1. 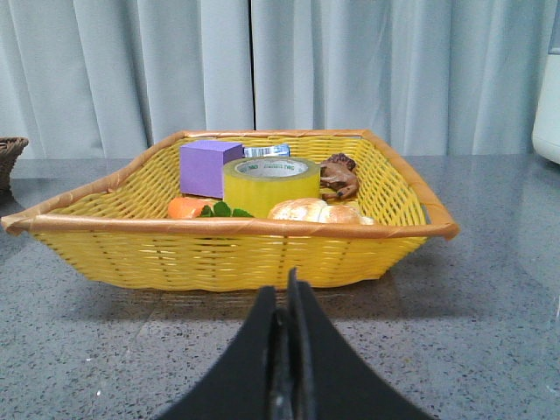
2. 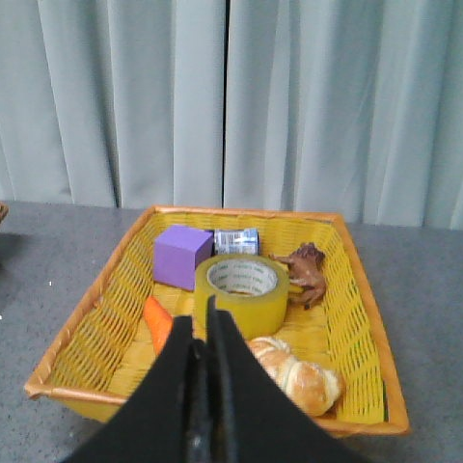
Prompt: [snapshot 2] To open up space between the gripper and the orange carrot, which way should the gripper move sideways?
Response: right

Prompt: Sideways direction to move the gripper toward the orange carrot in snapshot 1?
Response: left

